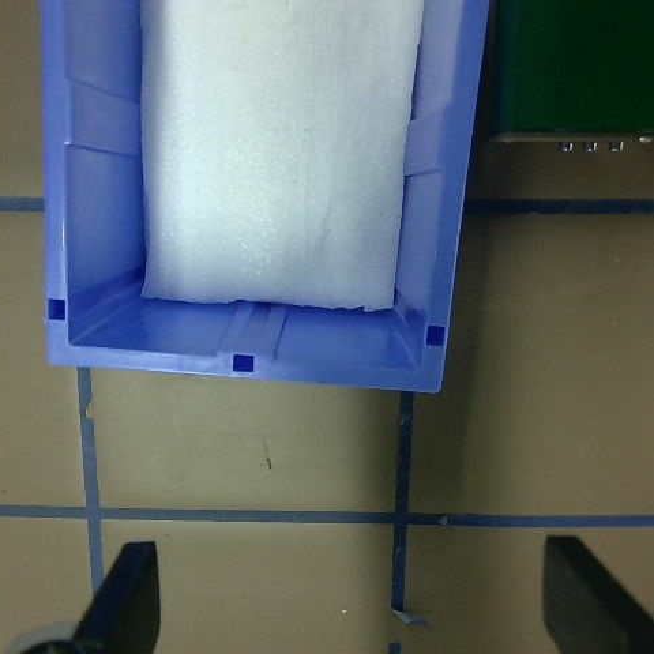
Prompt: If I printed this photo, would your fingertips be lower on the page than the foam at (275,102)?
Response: Yes.

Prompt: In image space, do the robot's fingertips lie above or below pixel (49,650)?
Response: Above.

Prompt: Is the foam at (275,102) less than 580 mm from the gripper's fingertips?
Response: Yes.

